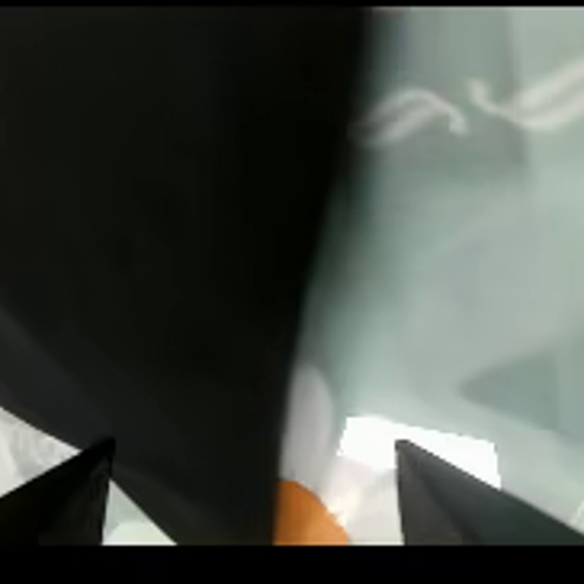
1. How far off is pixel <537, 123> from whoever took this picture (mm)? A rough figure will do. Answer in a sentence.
The distance between the lens and pixel <537, 123> is 137 millimetres.
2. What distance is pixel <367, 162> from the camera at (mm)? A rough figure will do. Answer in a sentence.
Looking through the camera, pixel <367, 162> is about 166 millimetres away.
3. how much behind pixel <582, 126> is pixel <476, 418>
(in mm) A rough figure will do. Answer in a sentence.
Along the viewing axis, pixel <476, 418> lies beyond pixel <582, 126> by 40 millimetres.
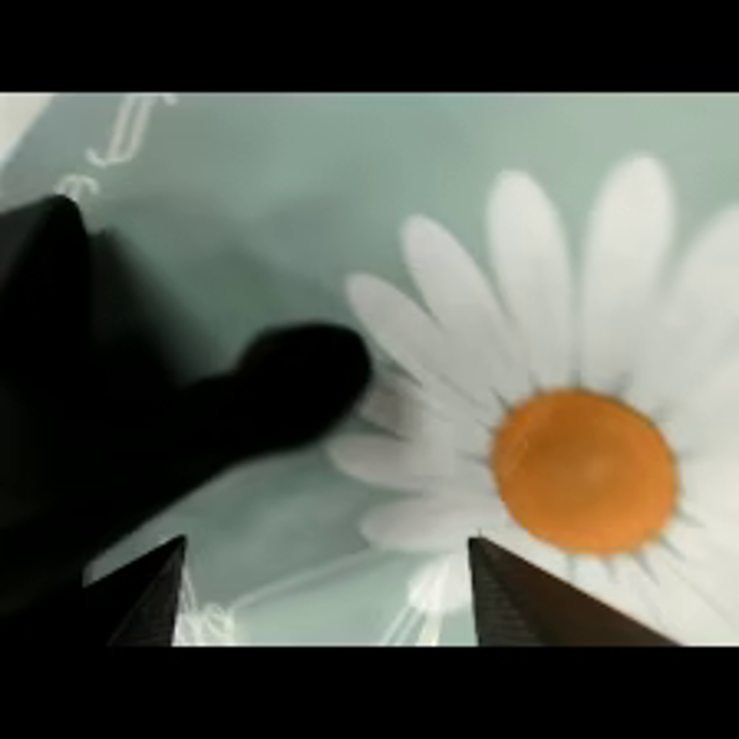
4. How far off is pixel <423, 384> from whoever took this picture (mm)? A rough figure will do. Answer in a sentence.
The distance between the lens and pixel <423, 384> is 175 millimetres.
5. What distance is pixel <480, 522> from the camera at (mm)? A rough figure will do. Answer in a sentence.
Looking through the camera, pixel <480, 522> is about 184 millimetres away.
